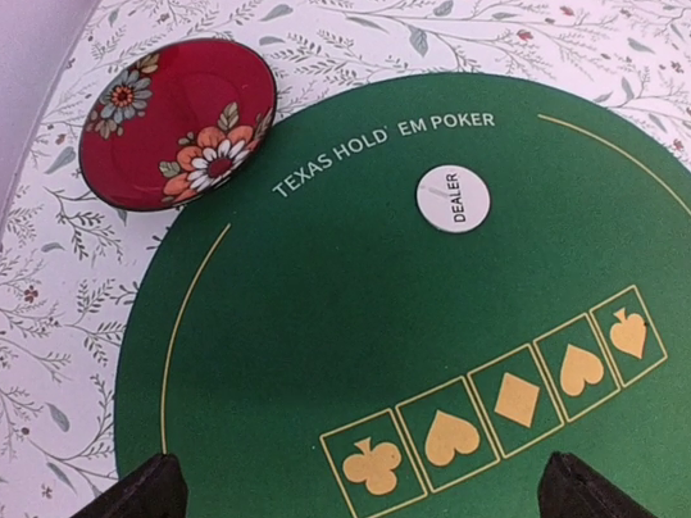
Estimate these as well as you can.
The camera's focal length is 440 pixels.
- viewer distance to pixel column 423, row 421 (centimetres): 22.8
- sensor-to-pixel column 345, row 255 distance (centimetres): 26.2
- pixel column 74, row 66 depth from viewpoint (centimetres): 34.3
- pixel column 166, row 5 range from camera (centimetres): 36.2
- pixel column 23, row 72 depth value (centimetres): 34.6
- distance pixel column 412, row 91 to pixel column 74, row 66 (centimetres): 32.3
